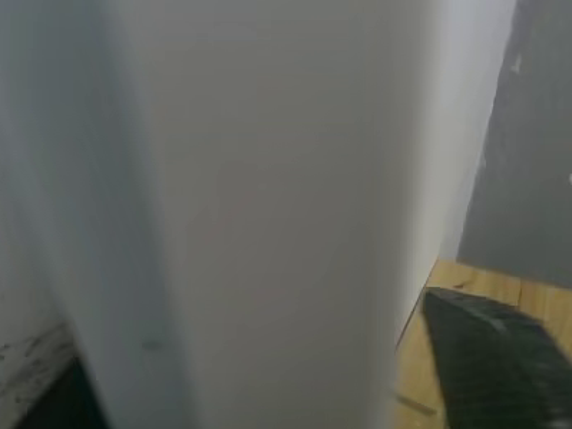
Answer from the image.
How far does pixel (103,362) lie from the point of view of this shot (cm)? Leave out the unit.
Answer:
5.9
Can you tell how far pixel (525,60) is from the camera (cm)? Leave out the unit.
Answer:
61.6
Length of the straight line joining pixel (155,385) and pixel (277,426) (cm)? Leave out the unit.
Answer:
1.4
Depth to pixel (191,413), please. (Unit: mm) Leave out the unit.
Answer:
60
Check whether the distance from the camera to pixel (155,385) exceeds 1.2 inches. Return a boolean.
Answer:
true
